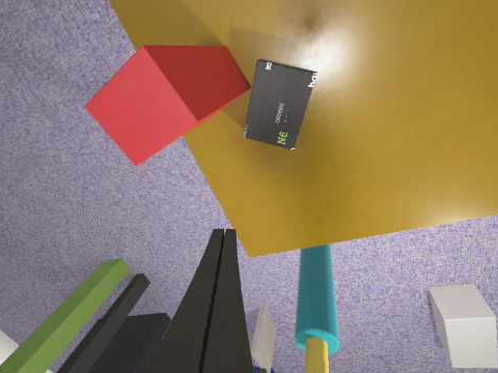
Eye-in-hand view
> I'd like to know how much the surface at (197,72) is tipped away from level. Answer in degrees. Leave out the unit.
90
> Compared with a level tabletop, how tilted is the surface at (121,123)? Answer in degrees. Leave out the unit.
0
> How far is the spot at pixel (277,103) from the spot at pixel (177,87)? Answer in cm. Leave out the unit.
15.5
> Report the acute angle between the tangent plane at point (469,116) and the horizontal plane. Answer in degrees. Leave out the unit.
0
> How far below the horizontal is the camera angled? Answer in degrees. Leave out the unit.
58
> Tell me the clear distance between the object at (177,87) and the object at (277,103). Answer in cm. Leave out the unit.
0.5
